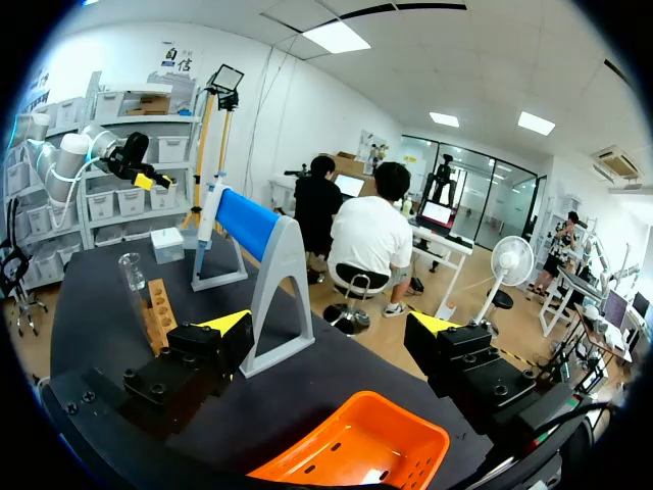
- Need depth of the surface at <196, 283> from the camera. [m] Return JSON.
- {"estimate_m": 0.47}
- Determine whether the surface at <327, 129> is positioned at a distance of less than 4.9 m from the camera. Return JSON.
- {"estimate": true}
- Of the two, the surface at <293, 87> and the surface at <370, 163>, which one is farther back? Return JSON.
- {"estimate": "surface at <370, 163>"}
- Guess how far the surface at <176, 275> is from the lens. [m] Return JSON.
- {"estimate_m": 0.50}
- Estimate how far the surface at <196, 283> lies from the surface at <184, 218> in the physical scene. [m] Return JSON.
- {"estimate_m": 1.93}
- Straight-line distance, the surface at <293, 87> to the surface at <346, 244>? [m] Return JSON.
- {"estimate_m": 2.62}
